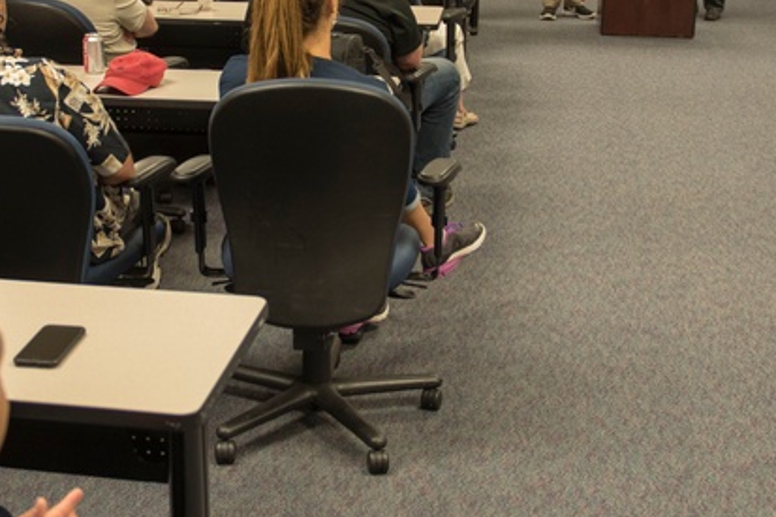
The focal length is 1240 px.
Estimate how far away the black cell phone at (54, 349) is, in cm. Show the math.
Edges: (14, 363), (86, 330)
Actual span parallel to the image plane ≈ 11.5 cm
Apparent span = √((86 − 14)² + (363 − 330)²) = 79 px
Distance from the camera = focal length × actual span / apparent span = 1240 × 11.5 / 79 = 180.5 cm
